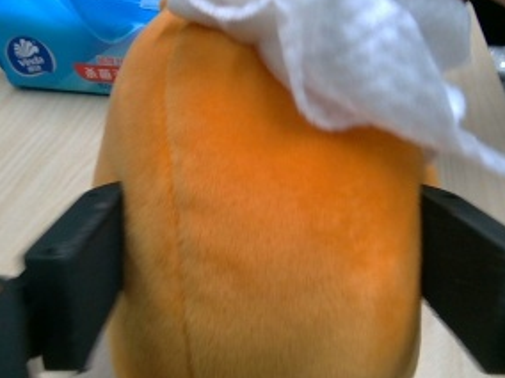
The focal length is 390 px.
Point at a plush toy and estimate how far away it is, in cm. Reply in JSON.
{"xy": [269, 304], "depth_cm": 7.5}
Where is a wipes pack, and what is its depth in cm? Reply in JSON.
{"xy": [66, 15], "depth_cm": 23.7}
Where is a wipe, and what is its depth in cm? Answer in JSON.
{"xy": [358, 36], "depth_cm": 8.4}
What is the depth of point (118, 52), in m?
0.241
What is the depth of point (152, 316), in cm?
7.9
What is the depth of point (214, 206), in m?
0.077
